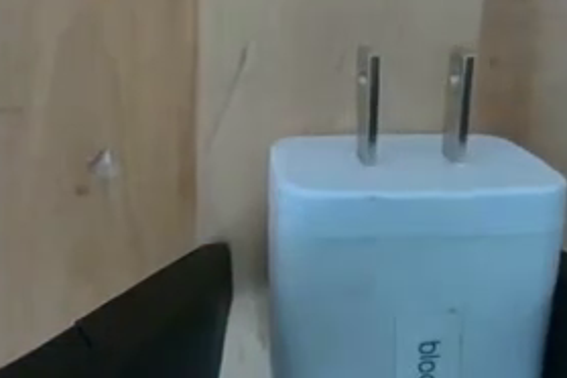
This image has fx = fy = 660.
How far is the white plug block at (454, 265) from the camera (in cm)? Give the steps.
Actual span ≈ 3.5 cm
Edge pixels: (269, 265), (557, 265)
Span in the image = 557 - 269 = 288 px
Distance from the camera = focal length * actual span / span in the image = 660 * 3.5 / 288 = 8.0 cm
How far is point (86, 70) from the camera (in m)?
0.091
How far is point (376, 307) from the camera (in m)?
0.077
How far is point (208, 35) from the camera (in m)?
0.092
